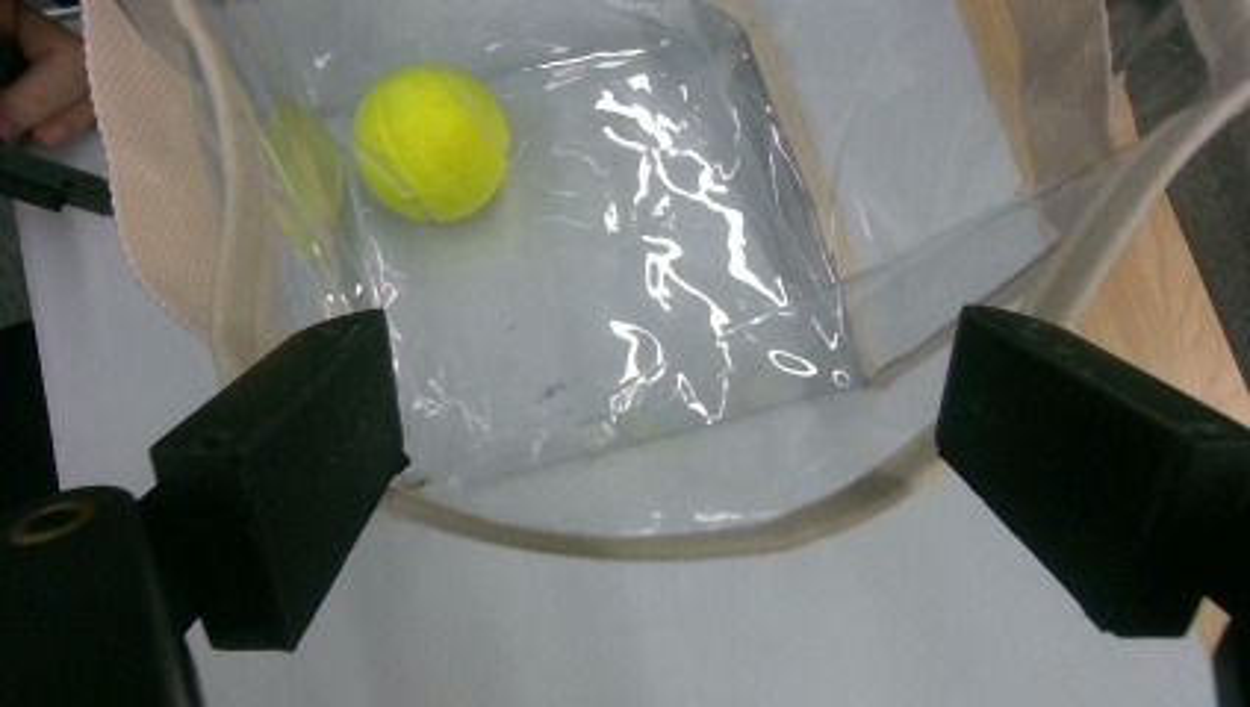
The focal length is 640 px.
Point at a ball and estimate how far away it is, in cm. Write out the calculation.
Pixel: (431, 142)
Opposite edges: (355, 144), (508, 144)
Size in pixels = 508 - 355 = 153 px
Actual size ~ 6.8 cm
Depth = focal length * actual size / size in pixels = 640 * 6.8 / 153 = 28.4 cm
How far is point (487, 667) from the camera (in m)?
0.29
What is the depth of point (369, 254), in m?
0.32
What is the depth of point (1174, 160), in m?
0.12
